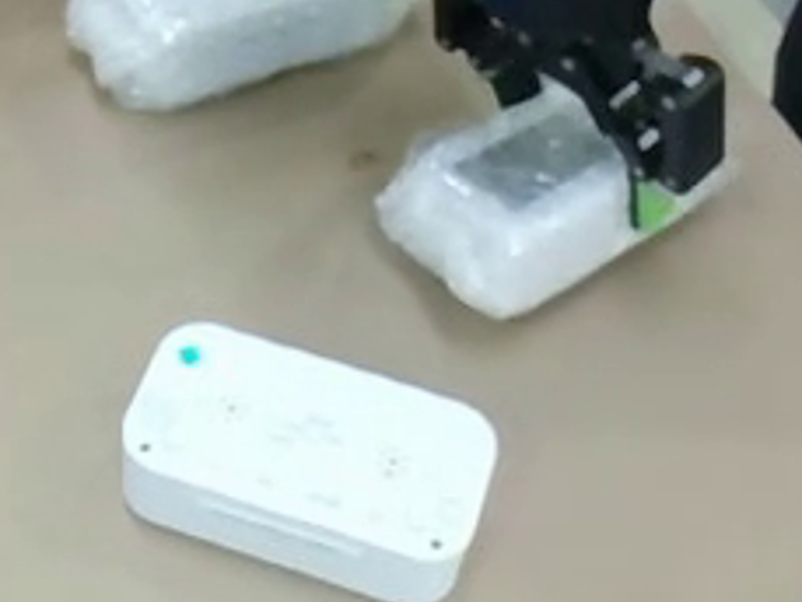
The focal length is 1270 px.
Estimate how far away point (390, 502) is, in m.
0.454
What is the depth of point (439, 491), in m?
0.457
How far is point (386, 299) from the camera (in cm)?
55.6
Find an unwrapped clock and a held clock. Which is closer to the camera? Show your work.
Unwrapped clock: pixel (306, 463), depth ≈ 46.1 cm
Held clock: pixel (516, 204), depth ≈ 51.1 cm
Comparison: 46.1 < 51.1
Closer: unwrapped clock
